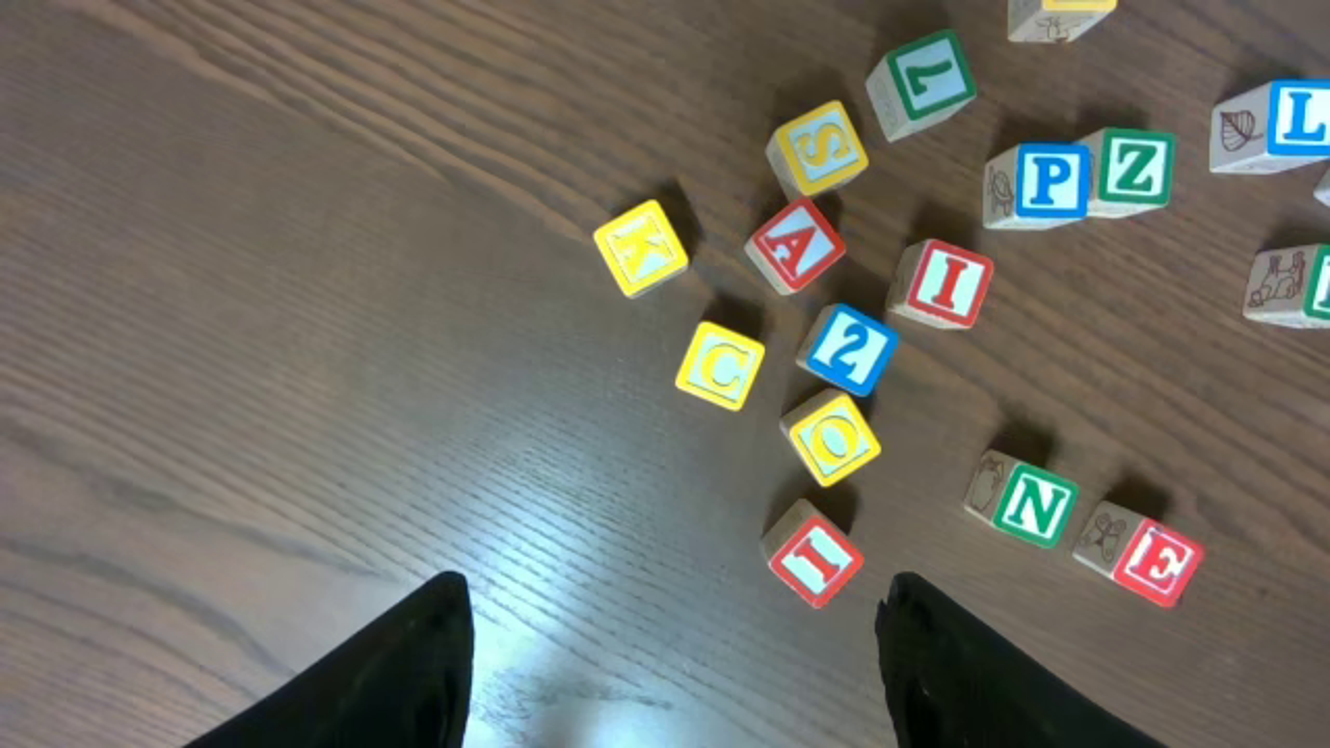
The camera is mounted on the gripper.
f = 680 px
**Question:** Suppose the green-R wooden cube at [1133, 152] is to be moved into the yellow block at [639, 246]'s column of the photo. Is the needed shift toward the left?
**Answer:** yes

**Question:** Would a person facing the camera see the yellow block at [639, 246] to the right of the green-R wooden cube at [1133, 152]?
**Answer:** yes

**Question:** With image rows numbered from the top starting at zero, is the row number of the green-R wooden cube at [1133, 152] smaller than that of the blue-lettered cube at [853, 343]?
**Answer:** yes

